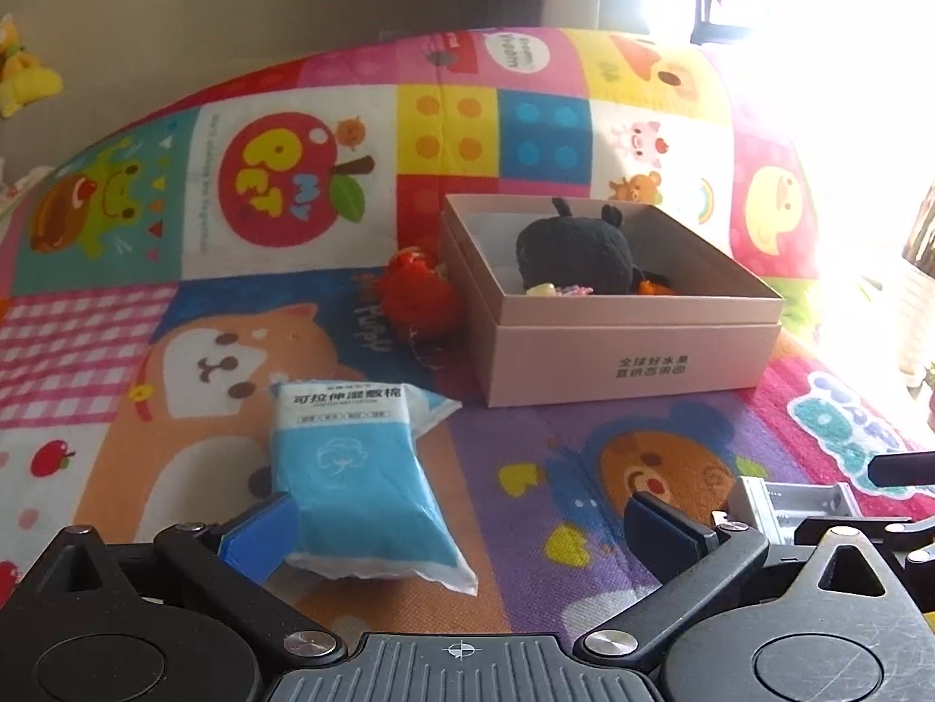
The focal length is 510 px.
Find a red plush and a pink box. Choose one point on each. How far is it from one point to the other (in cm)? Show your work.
Red plush: at (420, 292), depth ~ 30.9 cm
Pink box: at (607, 344), depth ~ 26.6 cm
Gap in the image plane ~ 10.8 cm
Depth gap = 30.9 - 26.6 = 4.3 cm
Distance = sqrt(gap in the image plane**2 + depth gap**2) = sqrt(10.8**2 + 4.3**2) = 11.6 cm
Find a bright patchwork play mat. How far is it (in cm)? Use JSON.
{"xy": [115, 357], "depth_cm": 30.4}
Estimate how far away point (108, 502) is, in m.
0.204
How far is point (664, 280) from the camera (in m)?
0.405
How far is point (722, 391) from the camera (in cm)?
31.0
